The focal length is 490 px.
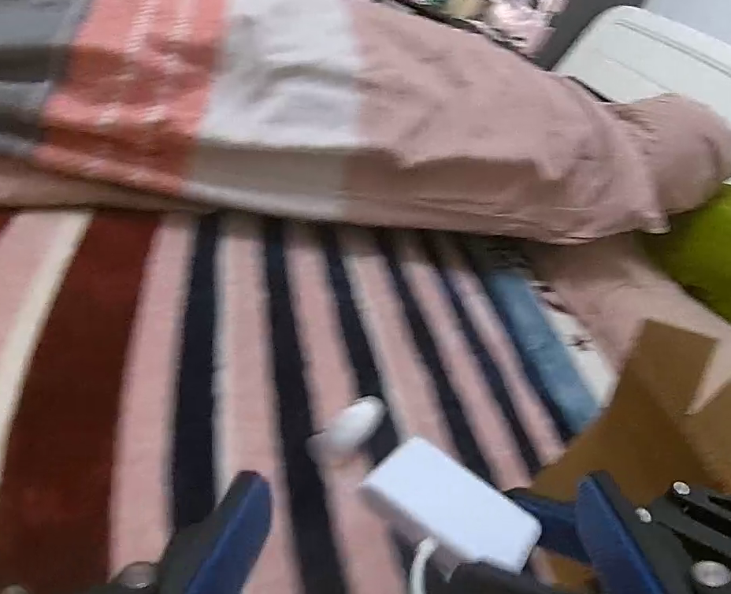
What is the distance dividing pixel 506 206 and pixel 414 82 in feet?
0.61

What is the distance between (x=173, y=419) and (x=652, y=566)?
278mm

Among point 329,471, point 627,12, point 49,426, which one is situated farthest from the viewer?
point 627,12

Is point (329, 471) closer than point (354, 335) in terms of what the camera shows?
Yes

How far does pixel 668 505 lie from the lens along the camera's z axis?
0.472 feet

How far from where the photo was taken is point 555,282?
64.7 centimetres

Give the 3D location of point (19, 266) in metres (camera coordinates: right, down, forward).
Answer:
(-0.280, -0.032, 0.317)

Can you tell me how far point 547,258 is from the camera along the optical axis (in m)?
0.67

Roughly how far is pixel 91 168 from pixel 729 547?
0.51m

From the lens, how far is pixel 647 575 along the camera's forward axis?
66mm

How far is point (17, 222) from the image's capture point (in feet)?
1.15

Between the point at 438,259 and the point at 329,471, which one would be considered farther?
the point at 438,259

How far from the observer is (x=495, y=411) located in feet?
1.35

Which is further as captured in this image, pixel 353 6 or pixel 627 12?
pixel 627 12

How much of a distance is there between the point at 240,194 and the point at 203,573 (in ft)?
1.39

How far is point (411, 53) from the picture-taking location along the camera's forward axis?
561mm

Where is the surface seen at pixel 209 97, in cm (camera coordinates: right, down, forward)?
(-15.7, -19.7, 43.1)

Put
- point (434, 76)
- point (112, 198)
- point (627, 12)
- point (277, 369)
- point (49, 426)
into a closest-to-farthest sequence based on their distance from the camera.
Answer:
1. point (49, 426)
2. point (277, 369)
3. point (112, 198)
4. point (434, 76)
5. point (627, 12)

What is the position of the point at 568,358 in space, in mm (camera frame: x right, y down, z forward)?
(239, 70, 533)

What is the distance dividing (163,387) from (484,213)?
0.41 metres

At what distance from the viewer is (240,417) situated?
0.30 meters

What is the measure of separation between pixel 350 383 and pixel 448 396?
8.9 cm

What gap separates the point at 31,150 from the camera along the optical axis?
34.6 cm
